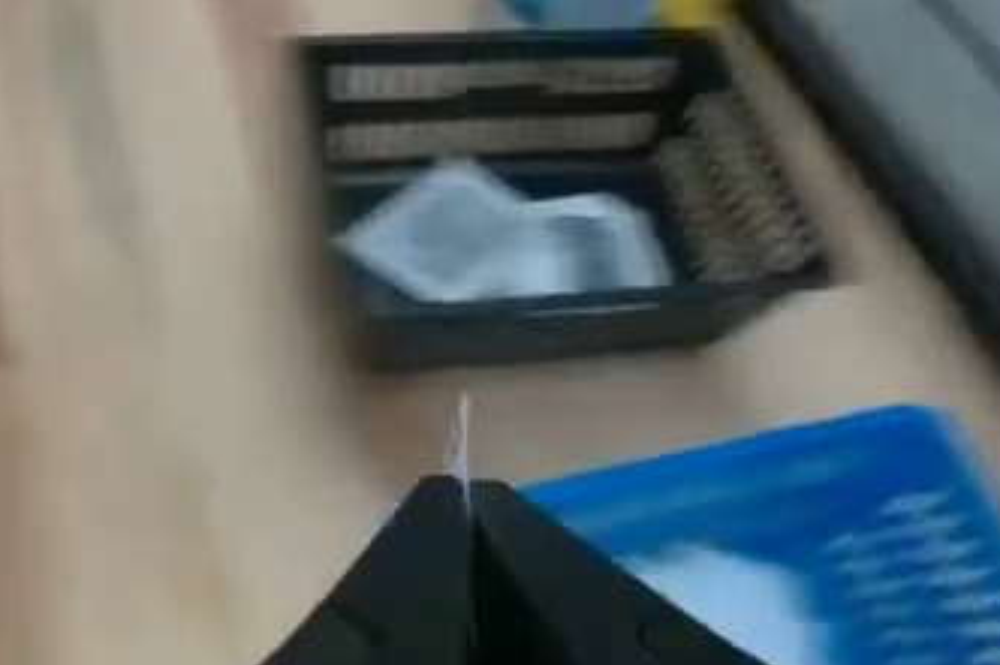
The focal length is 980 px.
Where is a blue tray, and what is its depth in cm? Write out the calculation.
Position in the image: (847, 501)
Edges: (818, 622), (947, 422)
Size in pixels = √((947 − 818)² + (622 − 422)²) = 238 px
Real size ≈ 6.9 cm
Depth = focal length × real size ÷ size in pixels = 980 × 6.9 ÷ 238 = 28.4 cm
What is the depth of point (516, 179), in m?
0.360
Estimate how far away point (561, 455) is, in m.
0.308
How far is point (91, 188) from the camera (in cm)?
34.3
